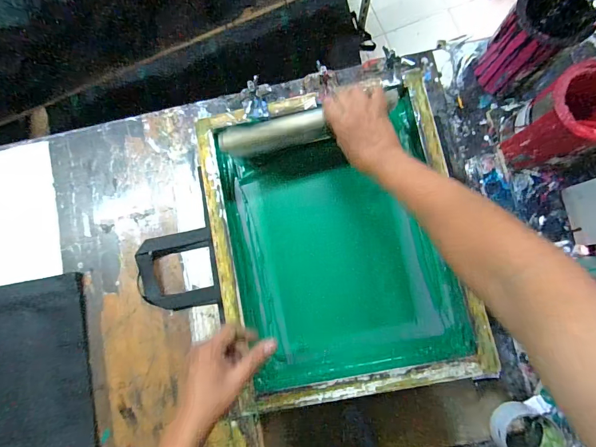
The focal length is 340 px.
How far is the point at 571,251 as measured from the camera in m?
0.550

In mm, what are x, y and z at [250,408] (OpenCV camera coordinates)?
(-74, 288, 526)

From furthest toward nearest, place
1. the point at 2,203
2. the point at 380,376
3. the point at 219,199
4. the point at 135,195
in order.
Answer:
the point at 2,203, the point at 135,195, the point at 219,199, the point at 380,376

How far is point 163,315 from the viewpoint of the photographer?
1.974ft

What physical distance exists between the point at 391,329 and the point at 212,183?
1.290ft

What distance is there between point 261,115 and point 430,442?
24.11 inches

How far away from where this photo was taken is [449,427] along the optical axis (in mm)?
552

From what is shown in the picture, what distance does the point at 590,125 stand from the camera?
440 millimetres

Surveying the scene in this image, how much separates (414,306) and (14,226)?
1178mm

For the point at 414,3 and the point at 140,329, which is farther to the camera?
the point at 414,3

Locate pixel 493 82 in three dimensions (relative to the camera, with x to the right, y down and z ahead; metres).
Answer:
(0.331, -0.240, 0.576)

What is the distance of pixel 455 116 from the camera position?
2.001ft

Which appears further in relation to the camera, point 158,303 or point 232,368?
point 158,303

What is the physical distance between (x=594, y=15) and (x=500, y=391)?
1.847ft

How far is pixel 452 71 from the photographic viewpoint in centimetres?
61.9

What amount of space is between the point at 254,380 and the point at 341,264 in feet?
0.781

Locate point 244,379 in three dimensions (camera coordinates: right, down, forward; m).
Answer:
(-0.064, 0.187, 0.406)

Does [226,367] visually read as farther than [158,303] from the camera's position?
No

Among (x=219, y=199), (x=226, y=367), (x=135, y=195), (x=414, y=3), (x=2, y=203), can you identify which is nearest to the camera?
(x=226, y=367)

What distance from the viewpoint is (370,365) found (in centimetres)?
55.7

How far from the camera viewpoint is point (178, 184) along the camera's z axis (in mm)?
639

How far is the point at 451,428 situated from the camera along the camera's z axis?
55.2 cm

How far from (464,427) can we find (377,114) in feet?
1.685
